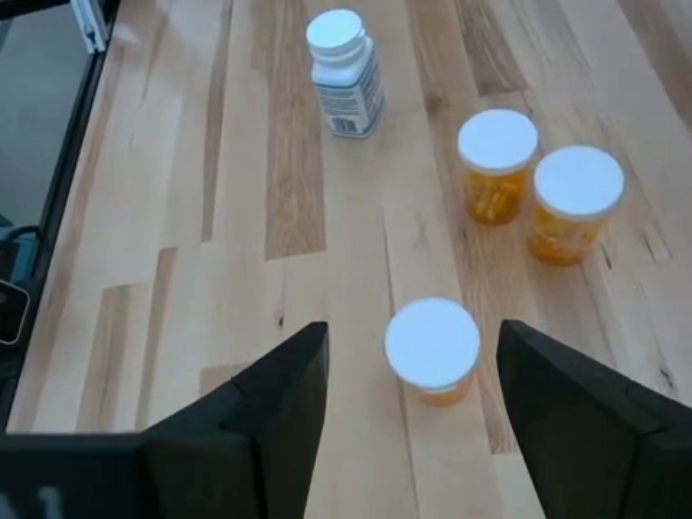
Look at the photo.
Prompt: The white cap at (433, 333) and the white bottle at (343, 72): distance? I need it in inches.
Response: roughly 7.9 in

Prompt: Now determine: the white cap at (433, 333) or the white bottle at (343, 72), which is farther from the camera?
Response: the white bottle

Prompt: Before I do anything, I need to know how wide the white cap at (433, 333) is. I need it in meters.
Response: roughly 0.044 m

